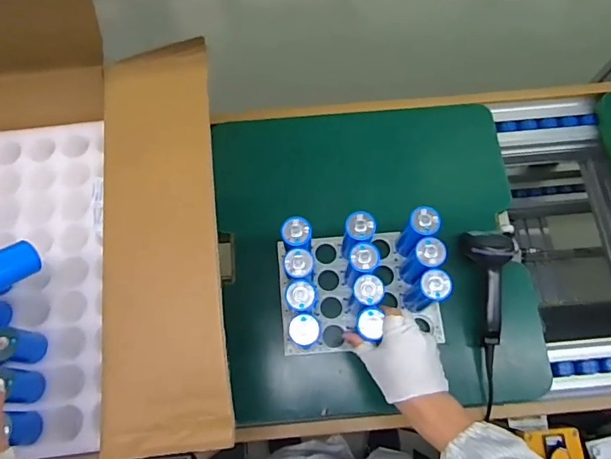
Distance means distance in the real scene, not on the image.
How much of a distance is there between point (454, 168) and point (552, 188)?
55.5 cm

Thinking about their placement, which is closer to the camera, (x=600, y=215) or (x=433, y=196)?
(x=433, y=196)

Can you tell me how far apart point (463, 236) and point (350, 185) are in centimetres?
22.1

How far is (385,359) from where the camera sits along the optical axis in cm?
55.8

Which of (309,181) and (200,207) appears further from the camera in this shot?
(309,181)

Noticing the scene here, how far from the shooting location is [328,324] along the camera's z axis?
28.33 inches

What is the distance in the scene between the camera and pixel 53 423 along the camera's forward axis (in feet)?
1.941

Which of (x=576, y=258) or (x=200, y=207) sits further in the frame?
(x=576, y=258)

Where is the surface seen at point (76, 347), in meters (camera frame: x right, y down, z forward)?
(-0.304, 0.156, 0.626)

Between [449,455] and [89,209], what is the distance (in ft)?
1.853

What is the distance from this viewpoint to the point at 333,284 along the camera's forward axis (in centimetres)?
73.6

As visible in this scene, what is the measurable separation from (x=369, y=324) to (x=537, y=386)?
11.75 inches

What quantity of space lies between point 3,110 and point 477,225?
2.607ft

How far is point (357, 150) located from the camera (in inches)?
34.10

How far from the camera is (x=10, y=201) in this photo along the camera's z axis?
2.258ft

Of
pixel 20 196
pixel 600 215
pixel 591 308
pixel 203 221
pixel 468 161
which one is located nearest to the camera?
pixel 203 221

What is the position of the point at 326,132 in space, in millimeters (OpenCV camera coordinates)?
(39, -177, 862)

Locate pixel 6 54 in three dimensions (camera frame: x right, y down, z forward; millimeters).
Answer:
(-439, -257, 693)

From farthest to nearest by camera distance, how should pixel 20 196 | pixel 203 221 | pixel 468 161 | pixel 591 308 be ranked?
pixel 591 308
pixel 468 161
pixel 20 196
pixel 203 221

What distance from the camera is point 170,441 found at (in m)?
0.450

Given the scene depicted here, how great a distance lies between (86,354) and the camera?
626 mm

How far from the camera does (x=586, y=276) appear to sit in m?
1.223

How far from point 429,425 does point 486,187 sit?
0.432 metres
